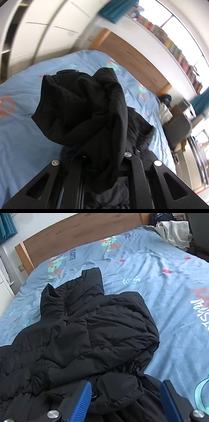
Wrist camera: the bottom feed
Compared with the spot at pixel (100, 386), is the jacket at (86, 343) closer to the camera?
no
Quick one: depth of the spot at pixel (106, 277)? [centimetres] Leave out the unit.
81.3
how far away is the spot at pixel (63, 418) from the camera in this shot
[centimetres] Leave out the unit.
7.0
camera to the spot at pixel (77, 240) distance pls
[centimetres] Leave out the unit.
161.2
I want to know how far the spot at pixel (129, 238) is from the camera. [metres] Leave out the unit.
1.313
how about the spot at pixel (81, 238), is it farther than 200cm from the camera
no
